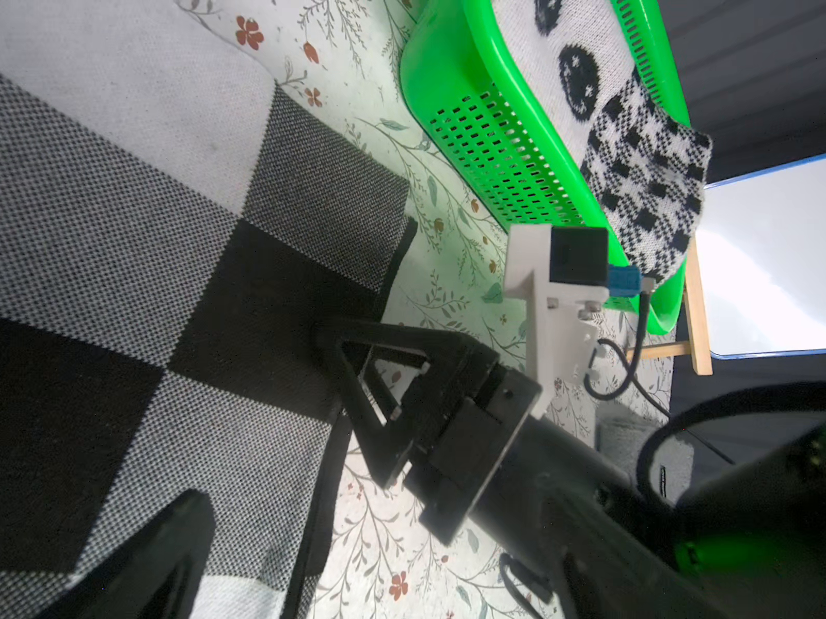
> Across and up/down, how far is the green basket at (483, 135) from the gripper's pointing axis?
right by 77 mm, then up by 79 mm
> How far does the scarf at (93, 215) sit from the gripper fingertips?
161 mm
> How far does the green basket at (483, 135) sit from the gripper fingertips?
231 mm
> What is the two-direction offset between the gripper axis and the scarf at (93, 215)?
left by 122 mm, then up by 53 mm
